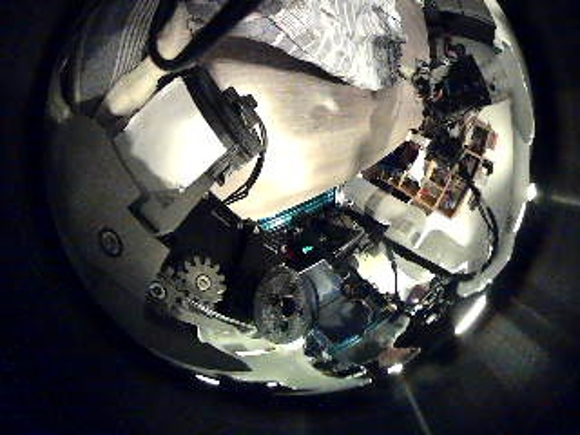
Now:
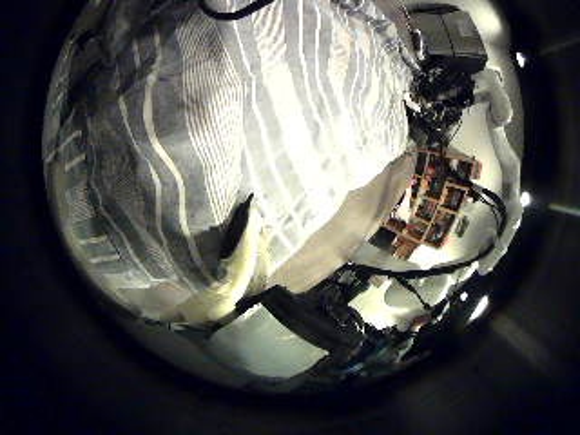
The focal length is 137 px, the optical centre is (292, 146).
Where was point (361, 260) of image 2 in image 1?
[358, 197]
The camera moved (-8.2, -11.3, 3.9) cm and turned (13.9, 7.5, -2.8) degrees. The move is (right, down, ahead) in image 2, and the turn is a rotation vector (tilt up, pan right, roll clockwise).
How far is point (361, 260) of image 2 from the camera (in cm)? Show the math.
Match in image 1: (358, 197)
Lens distortion: too large to triangulate
Depth by eye ≈ 35.4 cm
